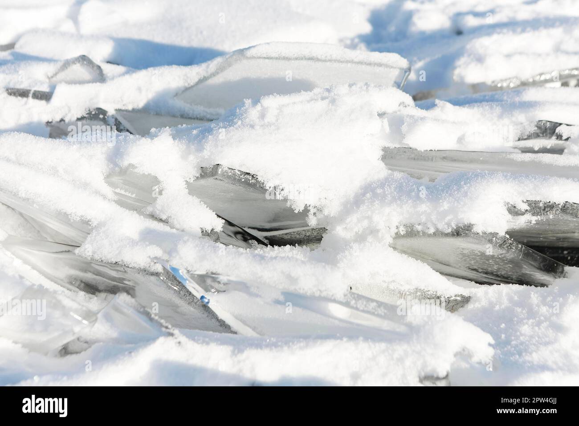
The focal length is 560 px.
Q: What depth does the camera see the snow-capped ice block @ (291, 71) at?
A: Estimated at 139.6 cm.
